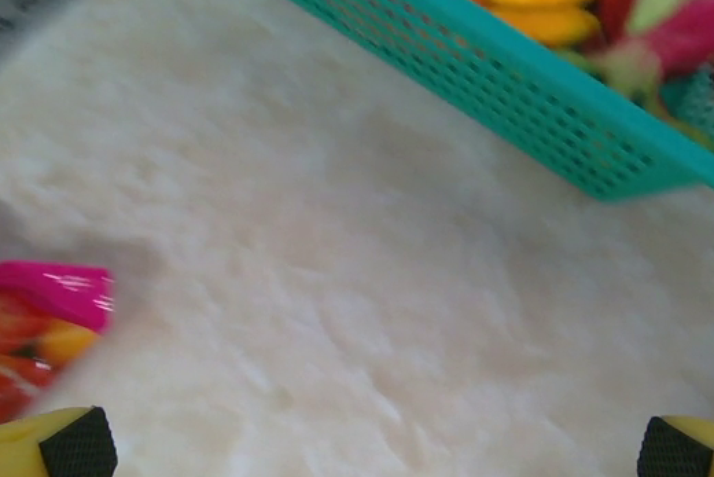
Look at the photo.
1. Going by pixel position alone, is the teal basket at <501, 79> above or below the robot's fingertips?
Above.
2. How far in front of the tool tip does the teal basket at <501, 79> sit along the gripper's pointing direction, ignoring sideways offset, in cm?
21.0 cm.
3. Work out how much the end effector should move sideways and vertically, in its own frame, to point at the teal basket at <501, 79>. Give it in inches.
Right by 2.5 in / up by 1.1 in.
